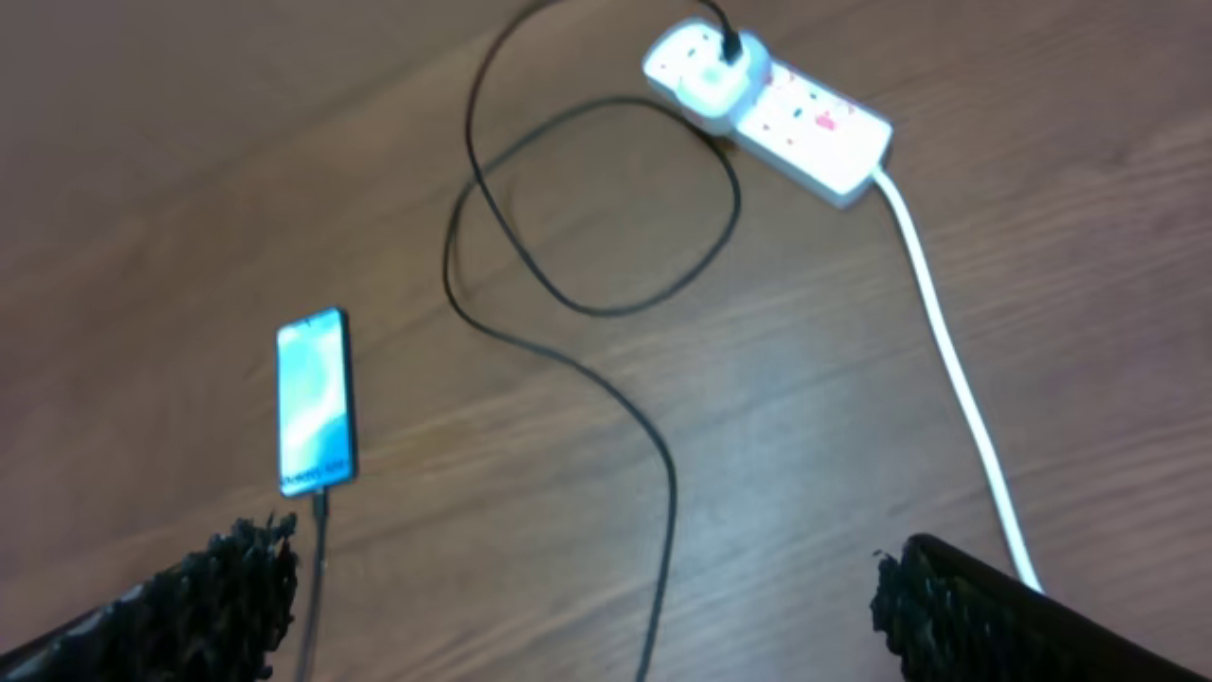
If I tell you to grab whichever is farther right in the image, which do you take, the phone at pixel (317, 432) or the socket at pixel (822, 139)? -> the socket
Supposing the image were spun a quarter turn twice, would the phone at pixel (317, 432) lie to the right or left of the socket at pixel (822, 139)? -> right
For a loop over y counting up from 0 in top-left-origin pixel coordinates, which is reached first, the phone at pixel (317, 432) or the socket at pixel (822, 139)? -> the socket
